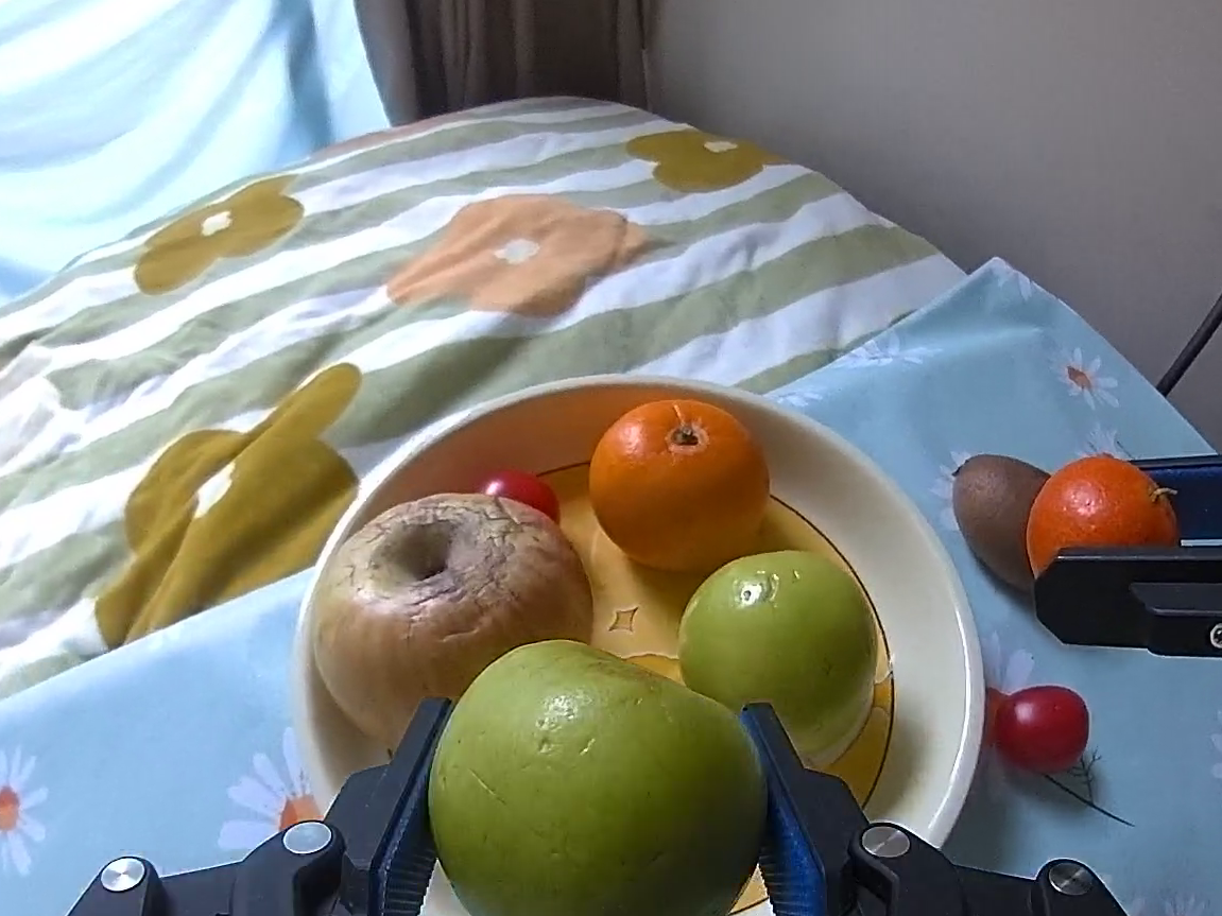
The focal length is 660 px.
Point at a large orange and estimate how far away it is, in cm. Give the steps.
Pixel: (677, 480)
Opposite edges: (588, 481), (768, 488)
Size in pixels = √((768 - 588)² + (488 - 481)²) = 180 px
True size ≈ 5.6 cm
Distance = focal length × true size / size in pixels = 660 × 5.6 / 180 = 20.5 cm
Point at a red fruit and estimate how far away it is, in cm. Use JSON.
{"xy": [1037, 724], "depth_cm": 16.8}
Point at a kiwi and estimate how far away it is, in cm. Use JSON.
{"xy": [996, 489], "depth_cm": 21.4}
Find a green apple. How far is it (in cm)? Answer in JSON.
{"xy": [595, 800], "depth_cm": 7.3}
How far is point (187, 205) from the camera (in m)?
0.80
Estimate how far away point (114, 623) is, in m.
0.42
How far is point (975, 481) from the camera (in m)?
0.22
